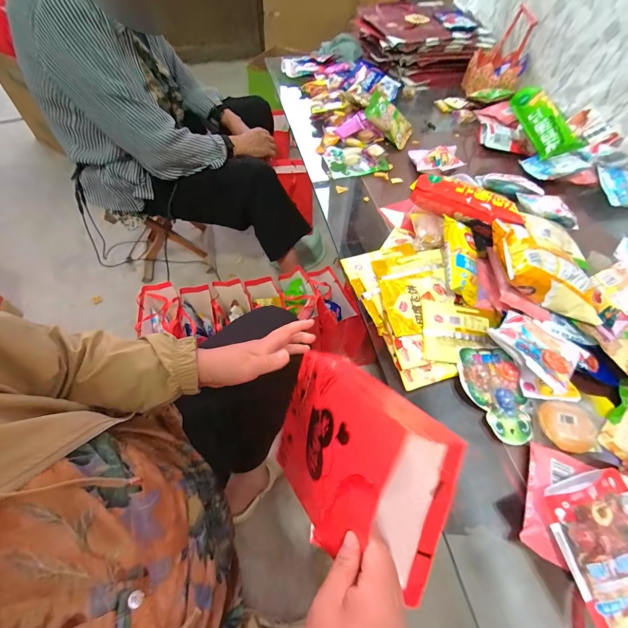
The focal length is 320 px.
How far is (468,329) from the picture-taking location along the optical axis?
1.734 feet

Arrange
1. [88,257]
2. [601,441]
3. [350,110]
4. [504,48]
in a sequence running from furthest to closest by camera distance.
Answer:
[88,257], [504,48], [350,110], [601,441]

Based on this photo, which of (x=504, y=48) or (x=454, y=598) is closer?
(x=454, y=598)

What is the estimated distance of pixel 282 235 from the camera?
935 millimetres

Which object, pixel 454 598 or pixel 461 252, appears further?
pixel 454 598

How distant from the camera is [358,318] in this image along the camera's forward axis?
0.829m

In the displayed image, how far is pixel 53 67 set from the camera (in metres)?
0.663

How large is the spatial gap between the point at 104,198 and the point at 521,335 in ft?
3.493

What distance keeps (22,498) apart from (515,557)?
970 millimetres

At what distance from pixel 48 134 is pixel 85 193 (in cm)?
110.5

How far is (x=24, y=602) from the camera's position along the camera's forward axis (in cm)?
18.7

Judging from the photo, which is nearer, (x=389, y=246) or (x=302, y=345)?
(x=302, y=345)

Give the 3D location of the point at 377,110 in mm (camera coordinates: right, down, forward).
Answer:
(176, -559, 870)

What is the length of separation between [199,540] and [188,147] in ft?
2.648

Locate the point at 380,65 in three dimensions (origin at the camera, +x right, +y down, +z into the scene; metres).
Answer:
(0.233, -0.872, 1.110)

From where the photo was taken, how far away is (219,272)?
4.245ft

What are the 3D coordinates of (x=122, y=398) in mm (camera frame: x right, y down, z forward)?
(-236, 103, 389)

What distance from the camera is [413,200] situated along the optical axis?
651 mm

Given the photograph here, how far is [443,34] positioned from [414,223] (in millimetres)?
875

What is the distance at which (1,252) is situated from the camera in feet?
4.405

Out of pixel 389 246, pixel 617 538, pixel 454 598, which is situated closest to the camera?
pixel 617 538

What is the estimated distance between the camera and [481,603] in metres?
0.747

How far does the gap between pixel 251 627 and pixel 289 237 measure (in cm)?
82.3
